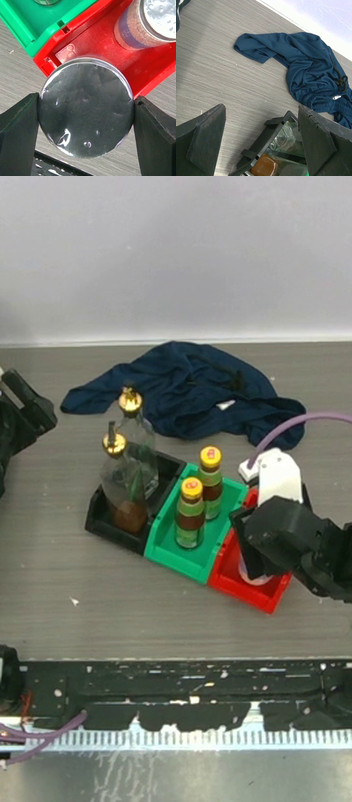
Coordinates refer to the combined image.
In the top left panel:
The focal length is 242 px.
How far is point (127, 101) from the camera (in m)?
0.134
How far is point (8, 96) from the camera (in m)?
0.348
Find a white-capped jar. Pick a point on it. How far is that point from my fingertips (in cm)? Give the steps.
Where the fingertips would meet: at (85, 100), depth ≈ 14.9 cm
White-capped jar: at (86, 107), depth ≈ 13.5 cm
Ahead = object depth - fingertip depth = 13.5 - 14.9 = -1.4 cm
Right of the fingertips ≈ 0.1 cm
Down from the fingertips ≈ 0.2 cm
Distance = √(ahead² + right² + down²) = √((-1.4)² + 0.1² + 0.2²) = 1.4 cm
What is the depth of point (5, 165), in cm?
9.0
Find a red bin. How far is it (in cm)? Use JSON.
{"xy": [169, 60], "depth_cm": 29.9}
